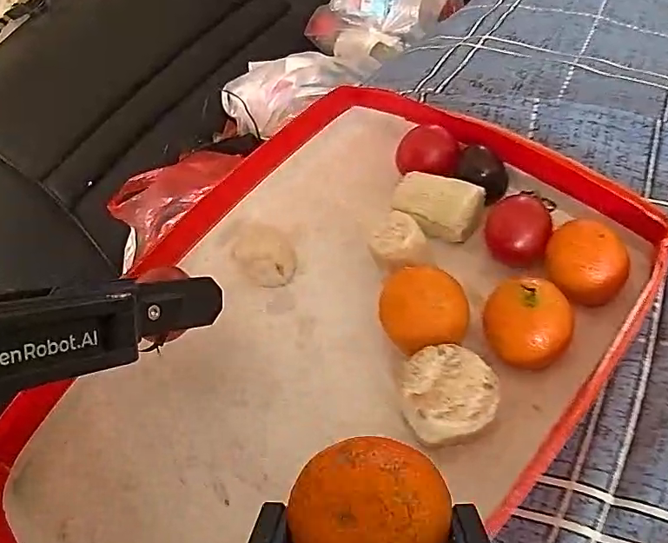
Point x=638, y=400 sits 0.178 m from the camera.
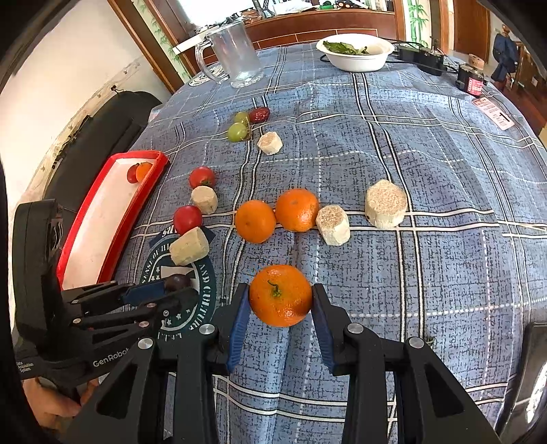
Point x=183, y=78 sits 1.120 m from the camera.
